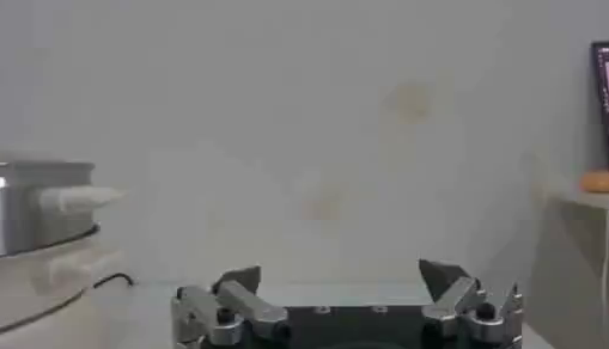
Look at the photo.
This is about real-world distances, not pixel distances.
The point at (499, 224) is how far from the point at (388, 34)? 39.0 centimeters.
How far does the point at (48, 228) sit from the point at (235, 212)? 38.5 centimeters.
How distant is the point at (66, 166) from the point at (560, 319)? 78.9 centimeters.
Is the camera more than 90 centimeters away from the point at (66, 166)? Nope.
What distance is the point at (48, 228) from the camera at? 34.8 centimeters.
What's the range from the camera to the point at (431, 100)? 68.0 centimeters.
distance from camera to the point at (499, 224)? 67.5 centimeters.
the depth at the point at (388, 34)? 68.1 centimeters.
